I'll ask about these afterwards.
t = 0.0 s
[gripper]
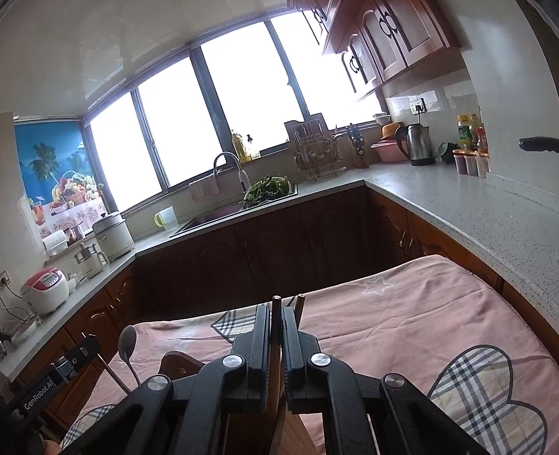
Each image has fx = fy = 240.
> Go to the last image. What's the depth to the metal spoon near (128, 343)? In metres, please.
0.18 m
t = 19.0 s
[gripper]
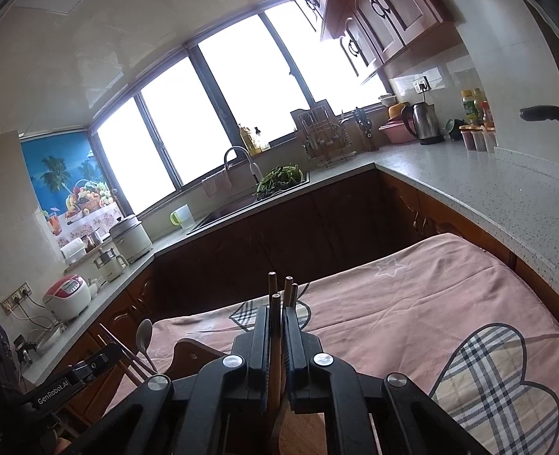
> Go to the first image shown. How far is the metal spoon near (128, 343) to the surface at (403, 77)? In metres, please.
1.43 m
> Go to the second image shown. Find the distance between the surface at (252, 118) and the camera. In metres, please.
1.80 m
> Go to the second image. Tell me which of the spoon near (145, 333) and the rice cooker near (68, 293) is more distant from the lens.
the rice cooker
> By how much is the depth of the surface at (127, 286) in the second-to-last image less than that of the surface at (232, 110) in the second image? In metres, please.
0.60 m
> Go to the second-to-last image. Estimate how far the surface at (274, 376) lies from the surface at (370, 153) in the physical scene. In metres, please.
1.60 m
